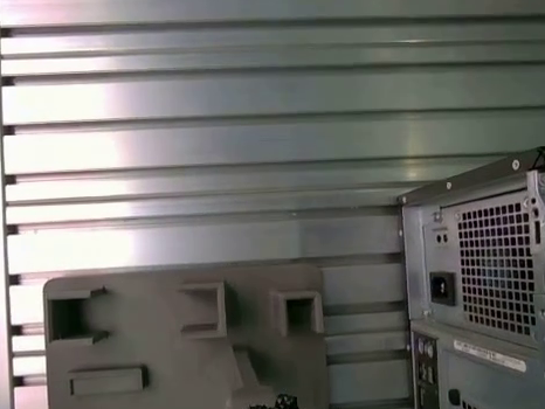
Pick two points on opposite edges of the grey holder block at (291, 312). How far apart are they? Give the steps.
Physical size ~ 3.4 cm
Opposite edges: (274, 314), (322, 310)
Size in the image = sqrt((322 - 274)**2 + (314 - 310)**2) = 48 px
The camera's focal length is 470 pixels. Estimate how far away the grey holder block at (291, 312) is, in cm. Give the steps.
Distance from the camera = focal length * physical size / size in the image = 470 * 3.4 / 48 = 33.3 cm
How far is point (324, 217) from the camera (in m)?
0.377
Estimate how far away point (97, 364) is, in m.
0.357
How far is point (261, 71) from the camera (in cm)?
37.8
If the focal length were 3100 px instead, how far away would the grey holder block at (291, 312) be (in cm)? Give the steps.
Distance from the camera = focal length * physical size / size in the image = 3100 * 3.4 / 48 = 219.6 cm
